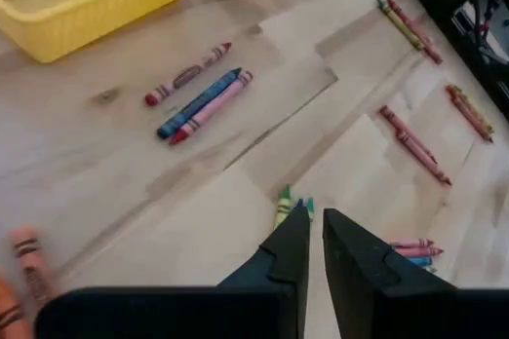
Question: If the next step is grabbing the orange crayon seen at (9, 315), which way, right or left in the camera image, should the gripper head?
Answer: Left

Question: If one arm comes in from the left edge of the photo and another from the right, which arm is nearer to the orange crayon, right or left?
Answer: Left

